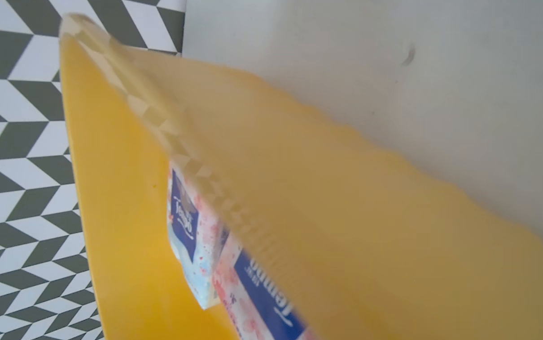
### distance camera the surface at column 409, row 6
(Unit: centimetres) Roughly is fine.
Roughly 8 cm.

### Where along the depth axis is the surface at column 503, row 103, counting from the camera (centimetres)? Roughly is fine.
Roughly 7 cm.

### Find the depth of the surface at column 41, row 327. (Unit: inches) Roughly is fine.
Roughly 11 in.

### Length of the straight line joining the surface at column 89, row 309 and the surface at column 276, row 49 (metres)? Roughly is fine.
Roughly 0.30 m.

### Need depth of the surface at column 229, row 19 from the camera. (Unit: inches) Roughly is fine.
Roughly 6 in.

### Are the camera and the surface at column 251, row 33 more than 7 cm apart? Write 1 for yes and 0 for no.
1

